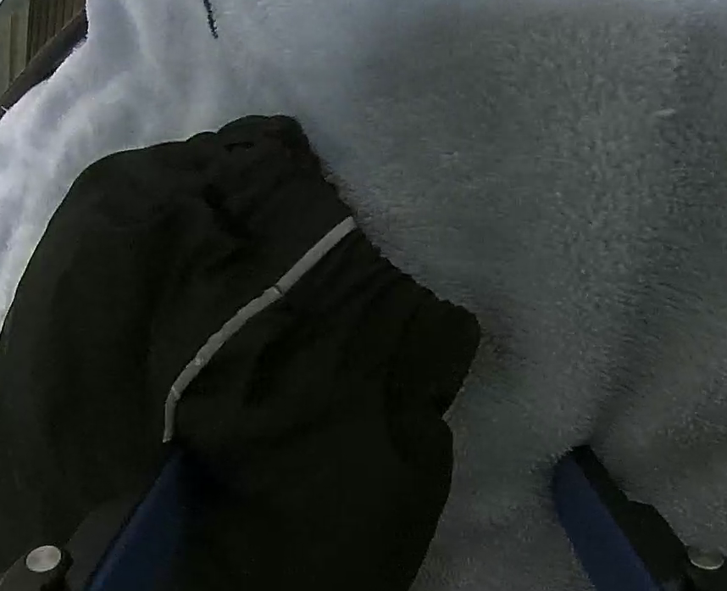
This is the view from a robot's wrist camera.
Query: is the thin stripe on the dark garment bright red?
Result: No, the stripe is a pale grey or whitish color.
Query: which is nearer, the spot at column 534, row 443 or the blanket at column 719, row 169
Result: The blanket at column 719, row 169
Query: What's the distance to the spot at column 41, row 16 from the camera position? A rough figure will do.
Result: Approximately 213 millimeters
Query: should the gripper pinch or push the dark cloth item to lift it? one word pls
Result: Pinch
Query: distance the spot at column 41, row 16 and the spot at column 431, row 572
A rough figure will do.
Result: Approximately 305 millimeters
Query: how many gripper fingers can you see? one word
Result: Two
